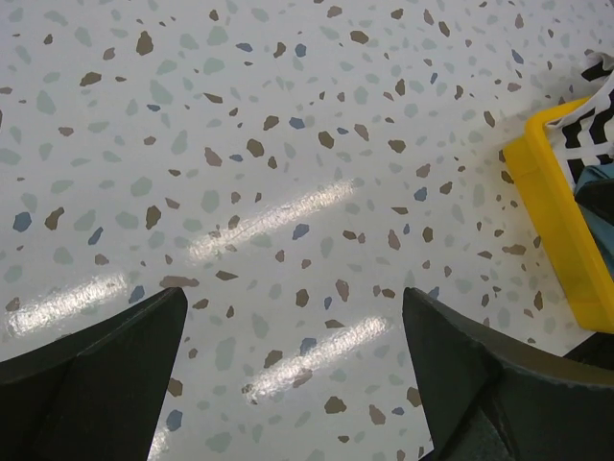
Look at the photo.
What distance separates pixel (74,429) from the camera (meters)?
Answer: 0.078 meters
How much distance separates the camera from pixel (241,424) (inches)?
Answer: 12.0 inches
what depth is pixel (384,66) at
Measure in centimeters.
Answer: 40.5 centimeters
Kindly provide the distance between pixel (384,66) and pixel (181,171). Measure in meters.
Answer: 0.243 meters
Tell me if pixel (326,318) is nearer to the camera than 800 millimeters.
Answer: yes
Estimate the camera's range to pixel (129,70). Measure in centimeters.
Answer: 33.3 centimeters
